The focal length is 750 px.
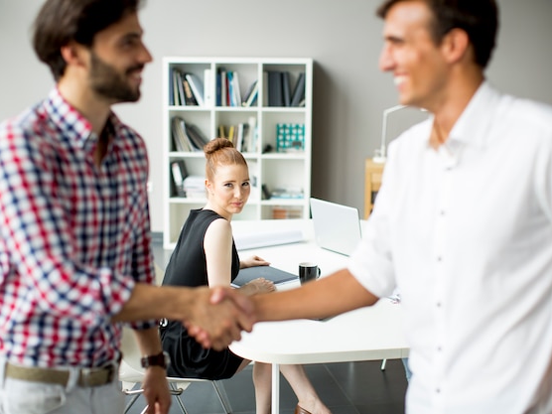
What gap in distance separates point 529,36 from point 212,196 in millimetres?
5318

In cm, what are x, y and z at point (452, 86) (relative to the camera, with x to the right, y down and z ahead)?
(38, -26, 161)

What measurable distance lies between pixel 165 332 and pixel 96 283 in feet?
5.06

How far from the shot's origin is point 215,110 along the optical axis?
6.91 m

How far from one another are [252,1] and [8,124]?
587 cm

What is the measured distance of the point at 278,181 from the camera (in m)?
7.32

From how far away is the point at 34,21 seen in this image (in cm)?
167

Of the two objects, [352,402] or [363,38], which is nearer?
[352,402]

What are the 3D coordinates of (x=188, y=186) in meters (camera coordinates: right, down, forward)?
(-0.83, -0.20, 7.05)

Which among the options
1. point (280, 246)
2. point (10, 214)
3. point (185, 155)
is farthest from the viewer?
point (185, 155)

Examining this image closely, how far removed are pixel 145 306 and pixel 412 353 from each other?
24.4 inches

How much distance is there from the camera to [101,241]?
164 cm

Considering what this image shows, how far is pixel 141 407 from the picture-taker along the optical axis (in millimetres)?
3609

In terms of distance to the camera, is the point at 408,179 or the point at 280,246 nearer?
the point at 408,179

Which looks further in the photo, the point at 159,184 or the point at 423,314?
the point at 159,184

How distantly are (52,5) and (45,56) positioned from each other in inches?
4.5

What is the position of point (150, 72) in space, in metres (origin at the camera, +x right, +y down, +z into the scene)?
(-1.19, -1.27, 7.11)

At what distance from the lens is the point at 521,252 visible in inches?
59.6

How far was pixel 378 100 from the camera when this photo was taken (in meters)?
7.27

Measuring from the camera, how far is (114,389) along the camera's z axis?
1792mm

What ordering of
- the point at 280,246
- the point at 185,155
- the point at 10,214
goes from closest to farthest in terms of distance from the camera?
the point at 10,214 → the point at 280,246 → the point at 185,155

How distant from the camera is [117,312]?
1.53 meters

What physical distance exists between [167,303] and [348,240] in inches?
72.9
